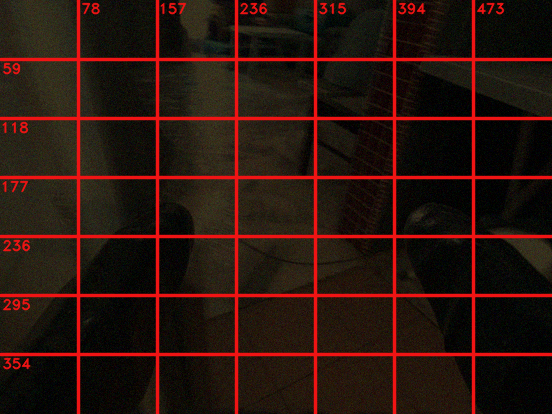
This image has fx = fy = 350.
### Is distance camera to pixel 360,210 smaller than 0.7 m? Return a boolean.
false

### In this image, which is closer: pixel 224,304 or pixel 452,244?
pixel 452,244

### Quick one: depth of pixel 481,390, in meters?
0.069

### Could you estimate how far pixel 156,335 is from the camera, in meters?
0.076

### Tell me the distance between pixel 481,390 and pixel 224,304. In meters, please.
1.022

